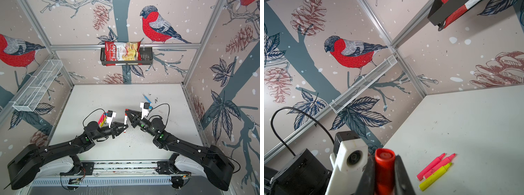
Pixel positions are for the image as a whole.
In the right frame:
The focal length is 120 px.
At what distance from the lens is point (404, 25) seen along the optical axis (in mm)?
672

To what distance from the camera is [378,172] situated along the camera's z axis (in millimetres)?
76

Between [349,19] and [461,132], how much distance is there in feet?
2.682

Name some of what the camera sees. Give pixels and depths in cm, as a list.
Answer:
- red pen cap (384,160): 8.1 cm
- yellow pen (435,177): 37.0 cm

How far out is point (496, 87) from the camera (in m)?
0.557

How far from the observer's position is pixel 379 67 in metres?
0.714

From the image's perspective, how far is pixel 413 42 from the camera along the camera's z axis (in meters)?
0.713

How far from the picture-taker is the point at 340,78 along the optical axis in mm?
669

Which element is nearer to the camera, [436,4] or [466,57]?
[436,4]

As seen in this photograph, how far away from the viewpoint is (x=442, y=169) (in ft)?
1.226

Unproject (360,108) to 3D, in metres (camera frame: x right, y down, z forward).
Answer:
(-0.208, 0.064, 0.714)

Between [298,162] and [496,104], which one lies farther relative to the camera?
[496,104]

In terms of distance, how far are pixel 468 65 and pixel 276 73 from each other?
927 mm

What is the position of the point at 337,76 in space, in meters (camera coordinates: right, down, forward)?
(-0.332, -0.117, 0.663)

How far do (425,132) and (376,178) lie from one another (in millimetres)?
529

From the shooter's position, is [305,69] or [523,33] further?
[305,69]

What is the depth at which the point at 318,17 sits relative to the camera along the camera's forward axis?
2.059 feet
